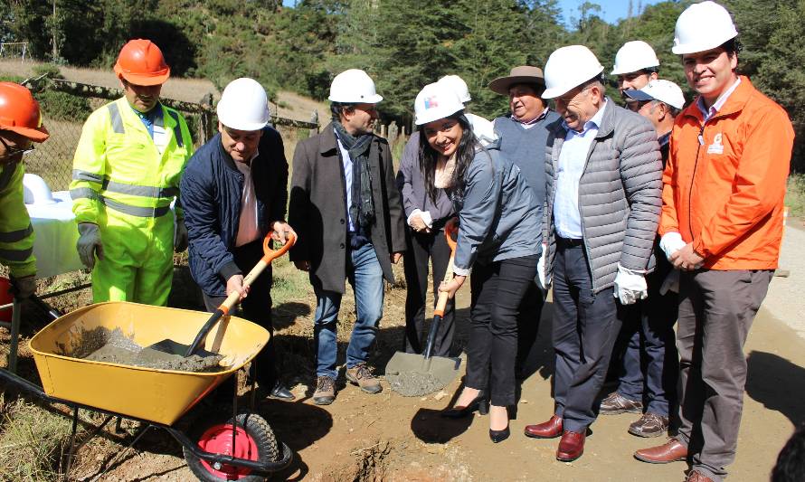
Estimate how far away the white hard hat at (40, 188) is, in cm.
423.4
